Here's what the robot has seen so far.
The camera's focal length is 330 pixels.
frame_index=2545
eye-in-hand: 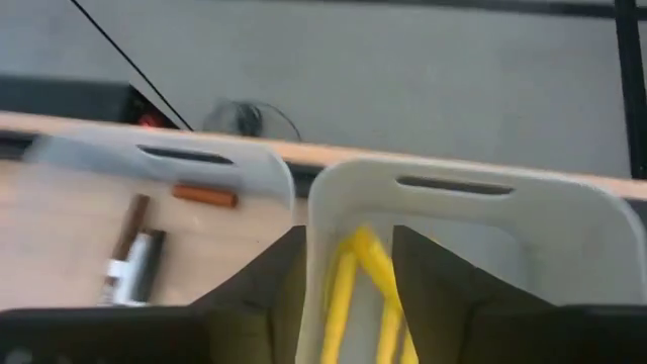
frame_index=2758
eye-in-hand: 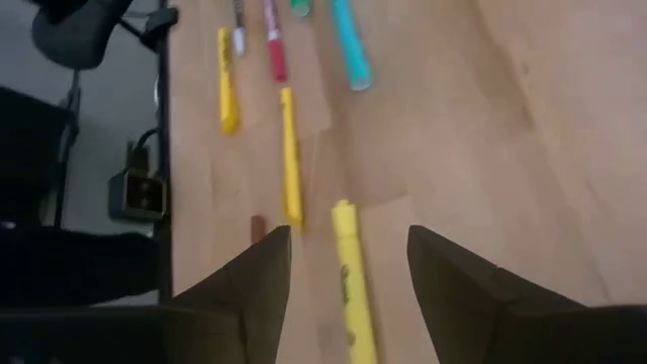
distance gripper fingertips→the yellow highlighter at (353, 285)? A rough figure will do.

131 millimeters.

